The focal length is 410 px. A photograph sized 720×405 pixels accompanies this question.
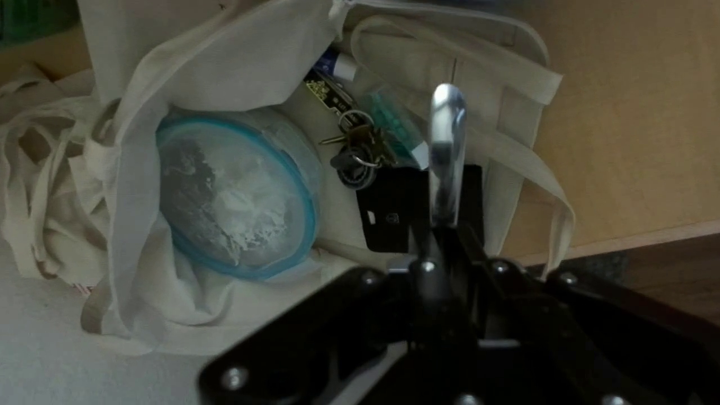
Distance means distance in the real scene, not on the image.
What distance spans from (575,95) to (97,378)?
59.4 cm

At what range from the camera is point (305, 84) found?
355mm

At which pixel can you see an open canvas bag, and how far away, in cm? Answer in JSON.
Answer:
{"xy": [242, 79], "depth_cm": 28.2}

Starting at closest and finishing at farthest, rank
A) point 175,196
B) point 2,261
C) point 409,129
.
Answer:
point 409,129, point 175,196, point 2,261

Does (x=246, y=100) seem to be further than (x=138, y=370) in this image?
No

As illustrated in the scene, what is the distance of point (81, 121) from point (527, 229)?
0.43m

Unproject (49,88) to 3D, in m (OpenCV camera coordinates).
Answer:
(-0.314, -0.117, 0.413)

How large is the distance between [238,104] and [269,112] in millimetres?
48

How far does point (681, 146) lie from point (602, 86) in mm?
79

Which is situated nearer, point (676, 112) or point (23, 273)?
point (676, 112)

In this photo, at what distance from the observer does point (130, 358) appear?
52.8cm

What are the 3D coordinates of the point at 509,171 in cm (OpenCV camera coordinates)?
(12.4, -2.8, 34.9)

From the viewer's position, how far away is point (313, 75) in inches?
13.58

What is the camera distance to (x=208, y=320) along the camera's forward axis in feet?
1.27

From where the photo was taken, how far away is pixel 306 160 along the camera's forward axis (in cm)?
33.2

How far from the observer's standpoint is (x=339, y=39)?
1.068 feet

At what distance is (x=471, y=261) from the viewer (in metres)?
0.14

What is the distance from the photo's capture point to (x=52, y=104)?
0.39m
